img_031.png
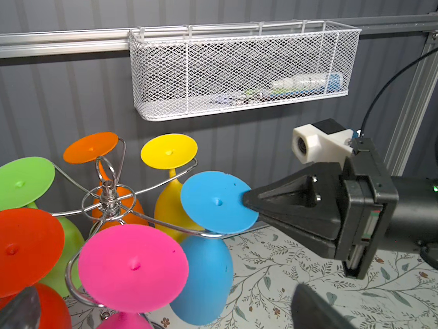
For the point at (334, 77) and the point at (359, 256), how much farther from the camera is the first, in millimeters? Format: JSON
{"value_mm": 259}
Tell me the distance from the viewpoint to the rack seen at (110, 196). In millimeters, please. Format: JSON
{"value_mm": 255}
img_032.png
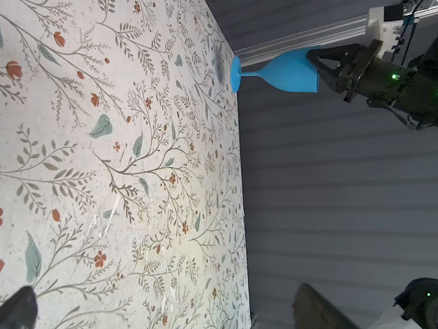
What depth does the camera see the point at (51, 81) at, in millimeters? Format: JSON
{"value_mm": 180}
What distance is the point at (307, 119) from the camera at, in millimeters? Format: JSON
{"value_mm": 811}
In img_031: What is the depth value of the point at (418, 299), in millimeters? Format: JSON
{"value_mm": 609}
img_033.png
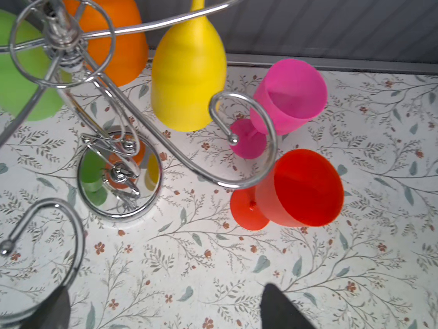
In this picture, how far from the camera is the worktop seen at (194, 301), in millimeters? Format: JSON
{"value_mm": 410}
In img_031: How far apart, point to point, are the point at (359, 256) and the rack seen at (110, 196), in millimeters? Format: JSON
{"value_mm": 229}
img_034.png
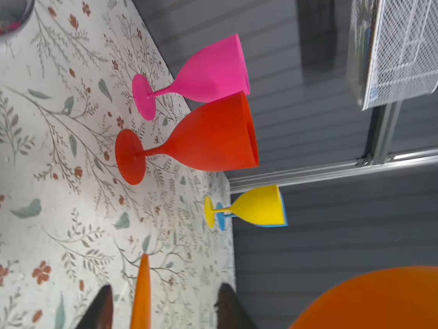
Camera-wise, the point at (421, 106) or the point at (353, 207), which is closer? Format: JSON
{"value": "point at (421, 106)"}
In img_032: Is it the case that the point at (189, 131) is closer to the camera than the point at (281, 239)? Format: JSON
{"value": true}
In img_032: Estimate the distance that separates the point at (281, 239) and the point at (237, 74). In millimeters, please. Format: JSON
{"value_mm": 449}
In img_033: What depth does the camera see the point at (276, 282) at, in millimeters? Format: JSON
{"value_mm": 455}
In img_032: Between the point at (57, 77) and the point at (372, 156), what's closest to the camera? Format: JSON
{"value": "point at (57, 77)"}
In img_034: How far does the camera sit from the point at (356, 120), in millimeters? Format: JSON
{"value_mm": 790}
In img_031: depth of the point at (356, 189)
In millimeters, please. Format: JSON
{"value_mm": 209}
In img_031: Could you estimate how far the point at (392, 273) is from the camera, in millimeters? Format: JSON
{"value_mm": 654}
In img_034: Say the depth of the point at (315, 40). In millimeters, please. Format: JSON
{"value_mm": 585}
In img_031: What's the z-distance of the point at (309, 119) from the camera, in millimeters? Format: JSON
{"value_mm": 710}
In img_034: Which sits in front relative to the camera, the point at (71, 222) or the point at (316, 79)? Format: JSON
{"value": "point at (71, 222)"}
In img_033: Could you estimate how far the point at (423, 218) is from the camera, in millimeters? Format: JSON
{"value_mm": 563}
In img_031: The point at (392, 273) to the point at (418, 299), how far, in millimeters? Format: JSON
{"value_mm": 55}
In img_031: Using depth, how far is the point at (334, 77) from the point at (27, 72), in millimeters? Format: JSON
{"value_mm": 533}
